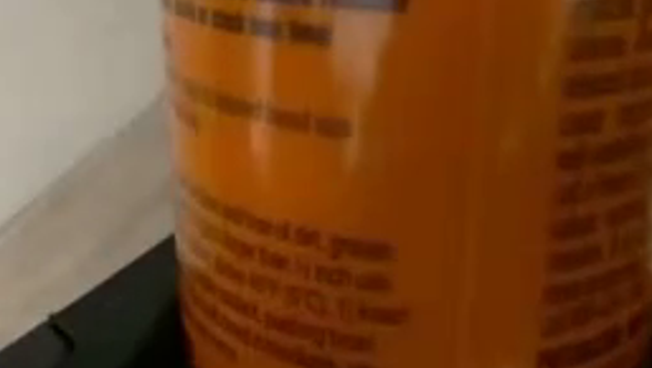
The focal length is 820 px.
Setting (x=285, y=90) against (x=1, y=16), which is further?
(x=1, y=16)

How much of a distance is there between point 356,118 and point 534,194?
1.5 centimetres

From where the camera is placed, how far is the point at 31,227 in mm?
156

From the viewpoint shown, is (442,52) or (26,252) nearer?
(442,52)

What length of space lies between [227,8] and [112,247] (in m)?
0.104

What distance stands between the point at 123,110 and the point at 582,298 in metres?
0.098

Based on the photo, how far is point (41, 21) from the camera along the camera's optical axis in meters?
0.136

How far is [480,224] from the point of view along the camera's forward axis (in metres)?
0.062

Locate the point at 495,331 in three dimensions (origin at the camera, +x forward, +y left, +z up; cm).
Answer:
(6.5, -1.3, -1.1)

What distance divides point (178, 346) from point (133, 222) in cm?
7.6

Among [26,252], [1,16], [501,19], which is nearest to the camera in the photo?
[501,19]

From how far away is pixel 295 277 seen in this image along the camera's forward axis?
0.066m

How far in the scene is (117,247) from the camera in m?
0.158

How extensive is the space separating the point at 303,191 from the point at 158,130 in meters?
0.087

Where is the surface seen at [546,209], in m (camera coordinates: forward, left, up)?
(0.062, -0.017, -0.002)

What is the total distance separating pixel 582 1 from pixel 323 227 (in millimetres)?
25

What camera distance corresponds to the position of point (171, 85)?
7.3 cm

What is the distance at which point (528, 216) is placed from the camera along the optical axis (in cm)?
6.2

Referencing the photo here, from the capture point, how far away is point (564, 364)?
0.224ft

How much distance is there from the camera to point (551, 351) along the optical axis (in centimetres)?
6.7

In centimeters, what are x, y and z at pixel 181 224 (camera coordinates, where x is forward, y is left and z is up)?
(7.9, 1.4, -0.4)

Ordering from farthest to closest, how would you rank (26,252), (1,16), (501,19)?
(26,252) → (1,16) → (501,19)
